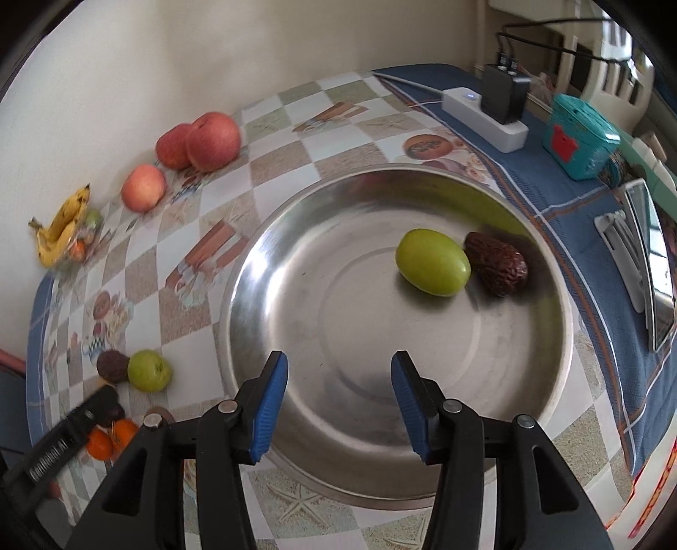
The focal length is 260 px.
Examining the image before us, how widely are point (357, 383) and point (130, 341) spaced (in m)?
0.24

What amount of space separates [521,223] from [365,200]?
0.12 meters

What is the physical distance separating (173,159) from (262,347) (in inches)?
12.50

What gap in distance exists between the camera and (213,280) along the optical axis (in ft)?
0.71

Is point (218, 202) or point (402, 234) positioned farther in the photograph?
point (218, 202)

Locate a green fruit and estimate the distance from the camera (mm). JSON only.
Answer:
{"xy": [432, 262], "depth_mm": 151}

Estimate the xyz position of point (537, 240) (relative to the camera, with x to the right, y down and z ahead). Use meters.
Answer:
(0.140, -0.035, 0.140)

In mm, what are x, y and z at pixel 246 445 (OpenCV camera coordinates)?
(-25, 44, 61)

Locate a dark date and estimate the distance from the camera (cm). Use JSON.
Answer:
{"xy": [496, 265], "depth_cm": 14.4}

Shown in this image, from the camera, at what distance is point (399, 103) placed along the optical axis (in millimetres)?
281

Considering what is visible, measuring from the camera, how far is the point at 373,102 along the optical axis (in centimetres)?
29.0

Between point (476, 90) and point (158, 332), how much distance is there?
1.796 ft

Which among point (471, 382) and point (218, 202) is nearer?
point (471, 382)

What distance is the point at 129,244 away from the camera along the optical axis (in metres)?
0.27

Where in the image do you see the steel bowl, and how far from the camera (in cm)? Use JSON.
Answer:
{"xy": [270, 271], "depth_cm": 19.1}

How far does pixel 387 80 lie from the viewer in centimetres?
30.8

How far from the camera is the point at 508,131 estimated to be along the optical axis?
0.20 meters

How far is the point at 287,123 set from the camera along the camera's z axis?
0.996 ft

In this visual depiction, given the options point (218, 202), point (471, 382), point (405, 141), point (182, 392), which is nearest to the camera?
point (471, 382)

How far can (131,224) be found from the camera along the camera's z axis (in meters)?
0.29
